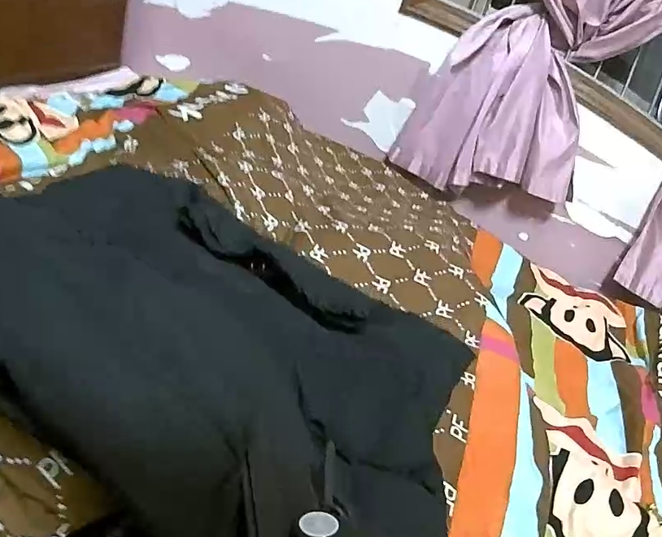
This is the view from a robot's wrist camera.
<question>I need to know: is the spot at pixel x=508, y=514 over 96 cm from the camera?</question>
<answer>No</answer>
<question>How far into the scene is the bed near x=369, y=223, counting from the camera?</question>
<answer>89.0 cm</answer>
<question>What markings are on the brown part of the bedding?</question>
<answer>It has white letters joined by dotted lines in a diamond pattern.</answer>
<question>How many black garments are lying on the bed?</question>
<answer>one</answer>
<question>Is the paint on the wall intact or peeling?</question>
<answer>peeling</answer>
